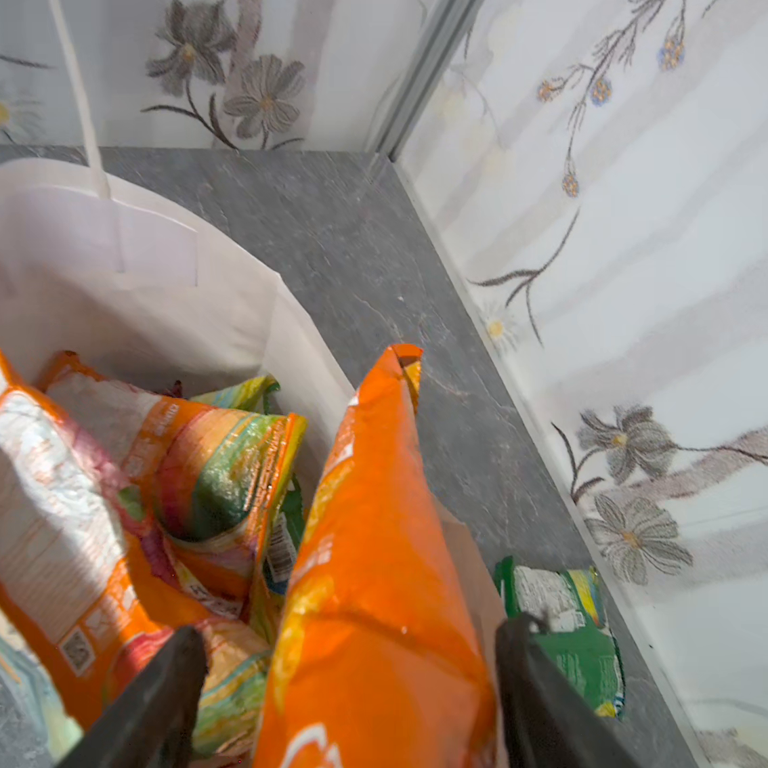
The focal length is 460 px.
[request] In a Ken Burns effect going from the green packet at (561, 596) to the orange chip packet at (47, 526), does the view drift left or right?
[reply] left
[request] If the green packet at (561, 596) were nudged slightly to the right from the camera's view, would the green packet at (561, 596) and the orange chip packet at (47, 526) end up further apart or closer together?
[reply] further apart
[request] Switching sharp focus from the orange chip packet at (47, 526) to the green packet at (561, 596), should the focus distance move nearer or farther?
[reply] farther
